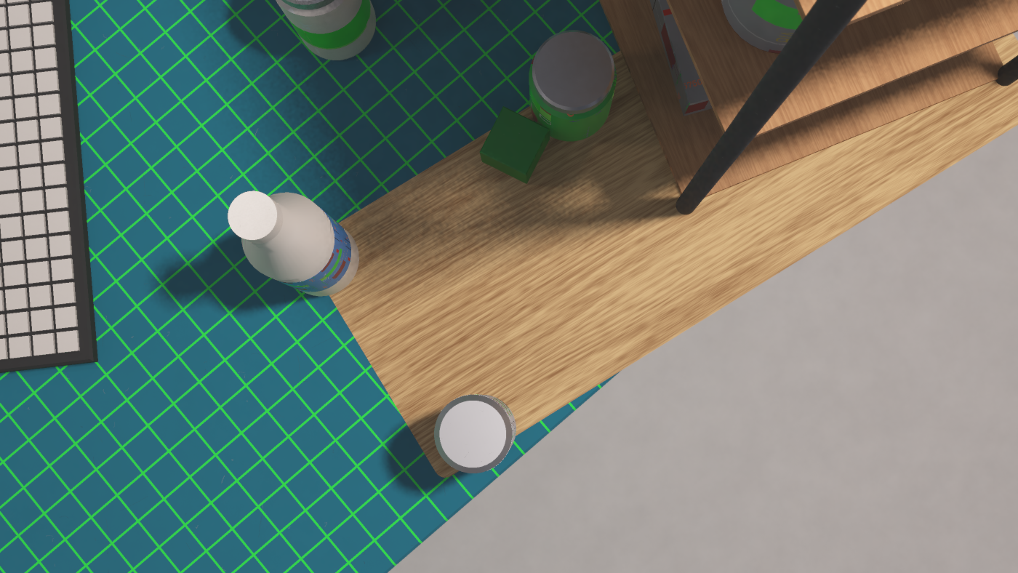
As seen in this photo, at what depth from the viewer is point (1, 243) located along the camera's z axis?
3.124 feet

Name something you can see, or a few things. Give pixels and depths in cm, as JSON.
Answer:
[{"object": "can", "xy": [475, 433], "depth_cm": 80.9}, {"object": "cube", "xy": [515, 145], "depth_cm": 92.2}]

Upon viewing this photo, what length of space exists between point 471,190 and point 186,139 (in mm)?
234

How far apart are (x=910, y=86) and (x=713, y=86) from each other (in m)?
0.297

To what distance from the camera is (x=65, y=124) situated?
0.960m

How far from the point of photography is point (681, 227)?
95.3 centimetres

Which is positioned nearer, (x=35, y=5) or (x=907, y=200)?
(x=35, y=5)

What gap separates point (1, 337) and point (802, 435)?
1.263m

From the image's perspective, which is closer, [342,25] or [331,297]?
[342,25]

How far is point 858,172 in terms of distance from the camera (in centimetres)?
95.3

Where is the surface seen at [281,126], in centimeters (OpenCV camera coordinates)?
(-18.4, -12.9, 96.9)

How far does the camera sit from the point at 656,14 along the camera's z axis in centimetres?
95.1

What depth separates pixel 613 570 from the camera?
1847 mm

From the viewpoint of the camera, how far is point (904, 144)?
0.954 m

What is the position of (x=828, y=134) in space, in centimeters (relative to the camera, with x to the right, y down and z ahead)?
(25.2, -12.0, 95.0)

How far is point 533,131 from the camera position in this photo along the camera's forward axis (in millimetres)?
922

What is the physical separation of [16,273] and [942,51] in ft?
2.292
